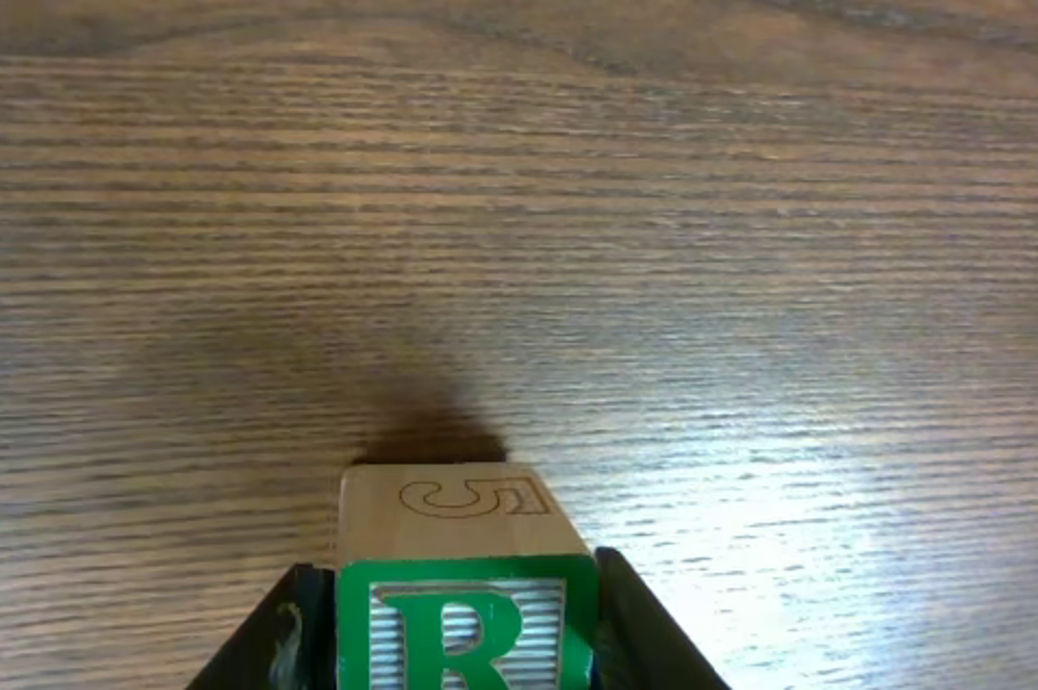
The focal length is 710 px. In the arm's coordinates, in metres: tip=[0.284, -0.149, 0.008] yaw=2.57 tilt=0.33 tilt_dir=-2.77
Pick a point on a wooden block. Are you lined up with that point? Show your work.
Wooden block: pixel (467, 565)
Spot straight below the gripper: (431, 601)
Gap right in the image ≈ 0.001 m
Gap up in the image ≈ 0.014 m
Image right, in the arm's axes = (cos(yaw), sin(yaw)) = (cos(2.57), sin(2.57)) = (-0.841, 0.541)
Image up, in the arm's axes = (-sin(yaw), cos(yaw)) = (-0.541, -0.841)
Move = gap right × image right + gap up × image up = 0.001 × (-0.841, 0.541) + 0.014 × (-0.541, -0.841) = (-0.008, -0.011) m
Target = tip + move = (0.284, -0.149) + (-0.008, -0.011) = (0.276, -0.160) m
Length of the move = √((-0.008)² + (-0.011)²) = 0.014 m
Lined up (within 0.02 m)? 0.014 < 0.02, so yes
